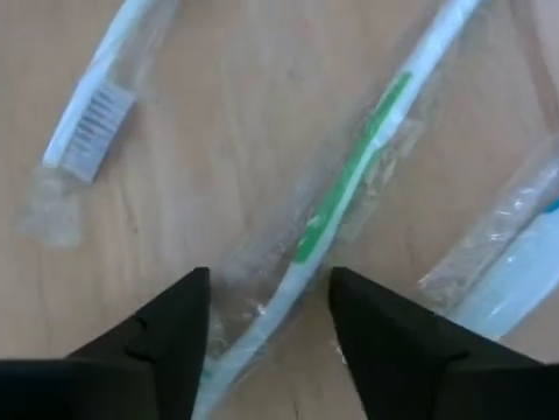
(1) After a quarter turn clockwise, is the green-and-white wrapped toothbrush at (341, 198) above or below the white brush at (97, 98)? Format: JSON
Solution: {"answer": "below"}
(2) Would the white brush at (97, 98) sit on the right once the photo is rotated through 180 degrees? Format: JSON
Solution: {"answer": "yes"}
